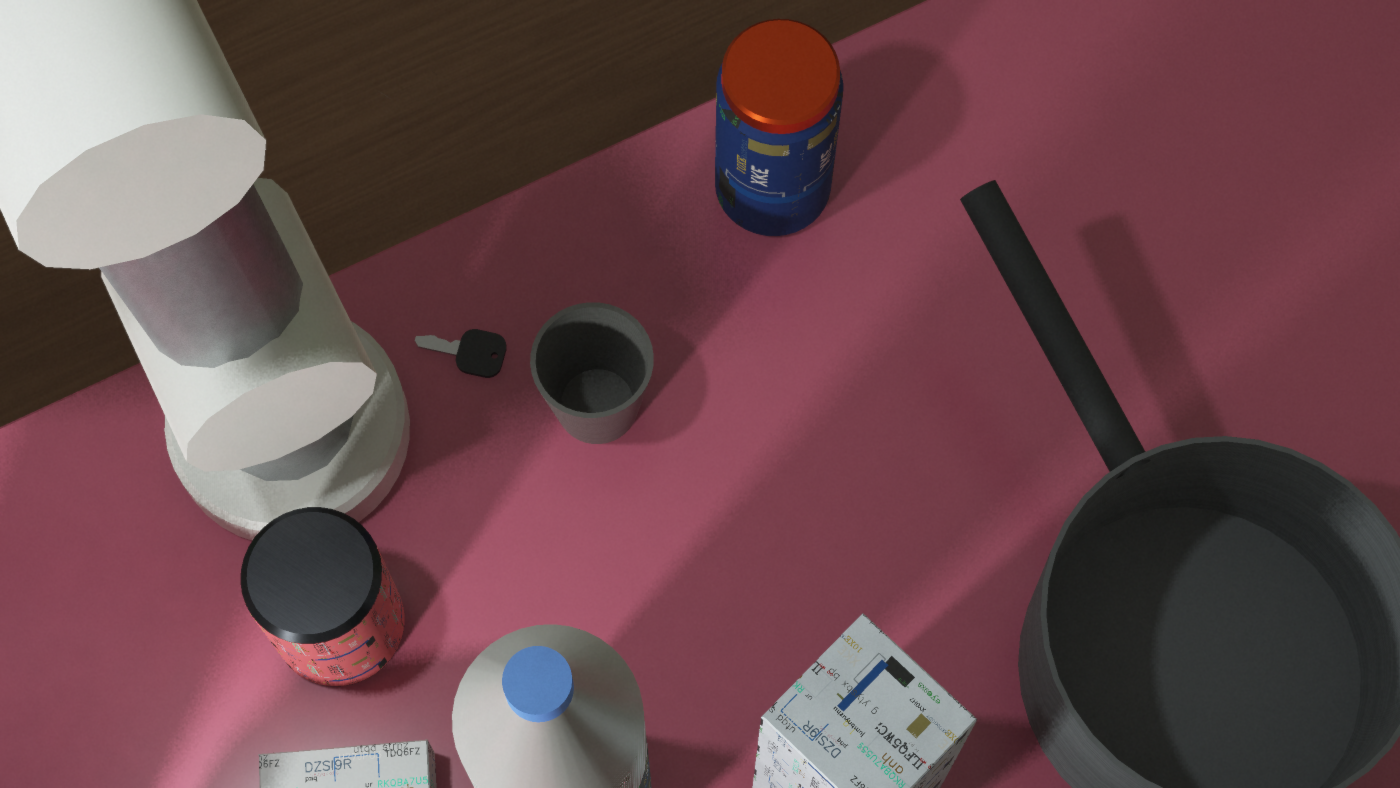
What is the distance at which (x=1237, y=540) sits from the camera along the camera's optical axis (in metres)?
1.355

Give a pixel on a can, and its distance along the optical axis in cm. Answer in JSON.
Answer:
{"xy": [323, 596], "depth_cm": 123.5}

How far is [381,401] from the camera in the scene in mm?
1350

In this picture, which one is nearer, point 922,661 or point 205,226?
point 205,226

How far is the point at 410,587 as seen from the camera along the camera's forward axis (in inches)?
53.13

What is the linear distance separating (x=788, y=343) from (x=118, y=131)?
58.5 centimetres

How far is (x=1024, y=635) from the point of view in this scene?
131.1cm

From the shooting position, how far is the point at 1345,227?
1424mm

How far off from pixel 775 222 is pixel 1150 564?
293 millimetres

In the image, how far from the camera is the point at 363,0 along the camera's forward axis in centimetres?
220.4

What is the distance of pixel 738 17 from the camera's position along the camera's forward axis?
219.8cm

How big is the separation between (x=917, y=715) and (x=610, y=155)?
46.7 centimetres

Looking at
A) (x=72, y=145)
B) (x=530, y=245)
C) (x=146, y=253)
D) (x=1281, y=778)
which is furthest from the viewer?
(x=530, y=245)

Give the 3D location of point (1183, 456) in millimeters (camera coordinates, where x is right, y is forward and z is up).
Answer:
(260, 1276, -34)

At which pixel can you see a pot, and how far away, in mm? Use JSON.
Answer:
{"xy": [1200, 595], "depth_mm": 1344}

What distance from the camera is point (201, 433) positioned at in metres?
1.166

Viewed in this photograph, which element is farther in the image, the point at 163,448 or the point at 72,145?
the point at 163,448

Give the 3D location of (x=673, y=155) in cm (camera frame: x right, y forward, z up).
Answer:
(-1.6, 144.0, 14.5)

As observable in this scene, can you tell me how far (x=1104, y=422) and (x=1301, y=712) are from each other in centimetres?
21.2
